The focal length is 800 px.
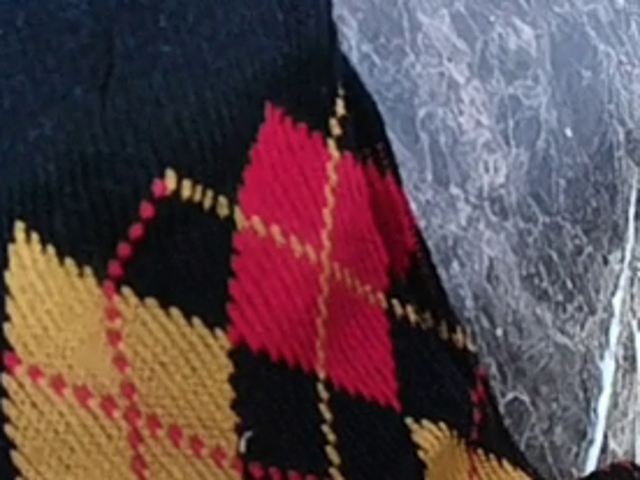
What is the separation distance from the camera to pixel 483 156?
0.583 feet

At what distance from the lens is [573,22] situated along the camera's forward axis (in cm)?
22.2

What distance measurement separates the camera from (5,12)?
110 millimetres

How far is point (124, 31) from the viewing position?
0.401 ft

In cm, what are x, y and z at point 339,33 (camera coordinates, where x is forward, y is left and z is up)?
(15.8, -0.5, 4.1)

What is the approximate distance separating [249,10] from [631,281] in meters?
0.132

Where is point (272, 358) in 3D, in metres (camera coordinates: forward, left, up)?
(0.126, 0.007, -0.019)

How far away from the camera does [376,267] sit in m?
0.144

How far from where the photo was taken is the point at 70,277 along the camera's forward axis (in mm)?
109

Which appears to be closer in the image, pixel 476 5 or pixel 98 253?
pixel 98 253

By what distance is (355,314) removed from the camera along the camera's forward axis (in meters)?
0.139

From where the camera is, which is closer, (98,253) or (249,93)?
(98,253)

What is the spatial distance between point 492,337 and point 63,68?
10.3cm

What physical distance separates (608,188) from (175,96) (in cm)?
13.4

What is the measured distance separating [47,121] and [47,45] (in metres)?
0.013

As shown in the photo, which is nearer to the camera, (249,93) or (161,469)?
(161,469)

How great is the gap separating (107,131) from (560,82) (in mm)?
135

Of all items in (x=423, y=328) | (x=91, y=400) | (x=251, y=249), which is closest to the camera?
(x=91, y=400)

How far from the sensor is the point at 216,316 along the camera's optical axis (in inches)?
4.79

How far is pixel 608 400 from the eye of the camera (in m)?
0.190

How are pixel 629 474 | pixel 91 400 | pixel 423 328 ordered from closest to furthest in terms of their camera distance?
pixel 91 400 → pixel 423 328 → pixel 629 474

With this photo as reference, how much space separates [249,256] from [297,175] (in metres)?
0.018

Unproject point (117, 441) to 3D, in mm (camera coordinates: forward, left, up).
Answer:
(107, 28, -29)
